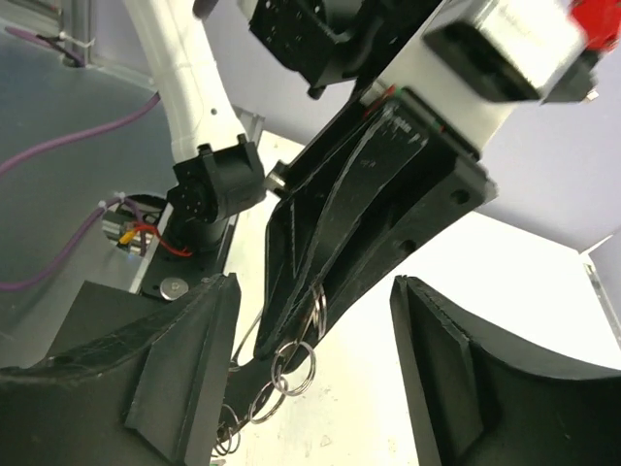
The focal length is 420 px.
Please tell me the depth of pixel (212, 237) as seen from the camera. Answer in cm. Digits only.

49.3

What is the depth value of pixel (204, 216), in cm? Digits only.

43.3

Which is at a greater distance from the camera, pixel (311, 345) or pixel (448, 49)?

pixel (311, 345)

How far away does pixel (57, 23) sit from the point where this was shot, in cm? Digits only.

66.4

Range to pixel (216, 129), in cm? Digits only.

41.6

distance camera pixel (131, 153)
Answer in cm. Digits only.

56.9

